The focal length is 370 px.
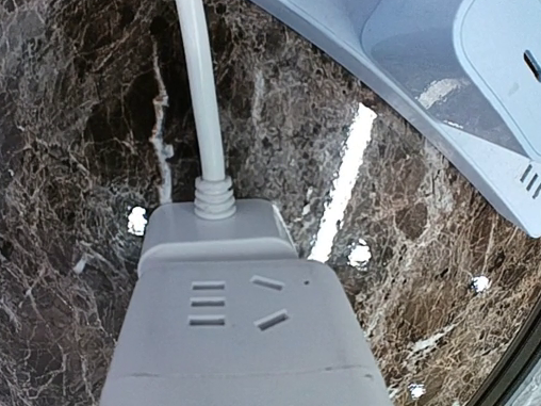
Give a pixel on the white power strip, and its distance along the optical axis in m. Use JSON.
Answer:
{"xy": [239, 370], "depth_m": 0.061}

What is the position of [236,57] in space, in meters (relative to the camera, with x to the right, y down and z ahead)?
(-0.010, -0.047, 0.112)

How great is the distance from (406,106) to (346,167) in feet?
0.113

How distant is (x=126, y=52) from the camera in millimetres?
105

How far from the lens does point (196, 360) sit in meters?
0.063

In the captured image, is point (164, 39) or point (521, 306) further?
point (521, 306)

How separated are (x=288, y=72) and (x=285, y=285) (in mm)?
70

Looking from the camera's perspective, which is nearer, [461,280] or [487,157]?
[487,157]

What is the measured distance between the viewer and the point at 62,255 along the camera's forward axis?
12.6 centimetres

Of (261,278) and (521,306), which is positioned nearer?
(261,278)

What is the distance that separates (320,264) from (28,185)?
106 millimetres

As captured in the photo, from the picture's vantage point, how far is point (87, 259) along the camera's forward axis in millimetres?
129

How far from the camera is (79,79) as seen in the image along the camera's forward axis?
10.5 cm

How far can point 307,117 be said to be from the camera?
12.4 centimetres

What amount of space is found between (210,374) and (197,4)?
0.087m

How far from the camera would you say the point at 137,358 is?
0.062 m

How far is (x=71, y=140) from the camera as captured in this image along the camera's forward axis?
112 millimetres

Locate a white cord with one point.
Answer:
(201, 82)

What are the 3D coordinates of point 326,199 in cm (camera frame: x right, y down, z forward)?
(2.1, -0.1, 13.6)
